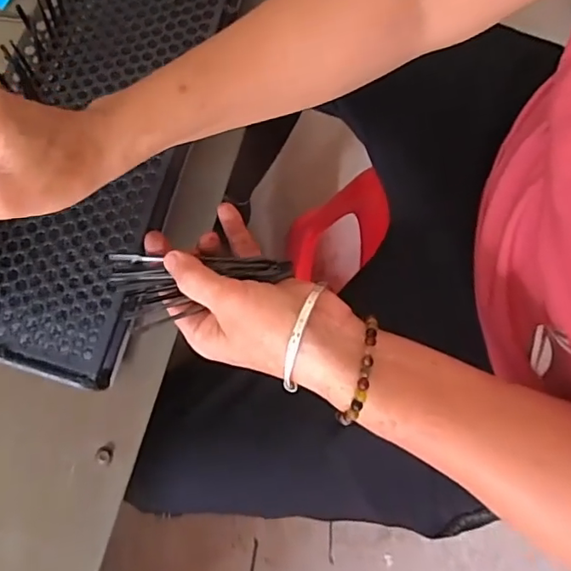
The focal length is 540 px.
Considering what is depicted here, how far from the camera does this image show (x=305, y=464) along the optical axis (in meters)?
0.491

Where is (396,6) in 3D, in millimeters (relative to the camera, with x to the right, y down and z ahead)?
(62, -165, 315)

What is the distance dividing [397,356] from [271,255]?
722 millimetres

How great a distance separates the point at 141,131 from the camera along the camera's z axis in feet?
0.912

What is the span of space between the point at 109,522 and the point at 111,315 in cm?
16.9

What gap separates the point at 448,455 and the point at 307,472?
203 mm

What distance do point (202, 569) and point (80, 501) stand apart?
0.584m

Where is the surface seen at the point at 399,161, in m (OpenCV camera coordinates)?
(0.098, -0.117, 0.505)

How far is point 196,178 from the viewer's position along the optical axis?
45.2 centimetres

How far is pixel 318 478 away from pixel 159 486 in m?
0.141

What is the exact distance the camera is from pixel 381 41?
0.331 m

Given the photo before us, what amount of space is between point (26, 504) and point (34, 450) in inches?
1.53

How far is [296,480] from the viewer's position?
49.2cm

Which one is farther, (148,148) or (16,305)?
(16,305)

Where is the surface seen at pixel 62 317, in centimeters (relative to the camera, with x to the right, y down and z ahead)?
(-15.3, 2.1, 34.6)

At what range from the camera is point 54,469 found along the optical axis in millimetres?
414

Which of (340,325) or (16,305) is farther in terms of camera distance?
(16,305)

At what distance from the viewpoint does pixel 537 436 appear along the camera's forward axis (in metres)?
0.318

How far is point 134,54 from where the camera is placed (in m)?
0.384

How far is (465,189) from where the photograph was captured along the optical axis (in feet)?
1.619
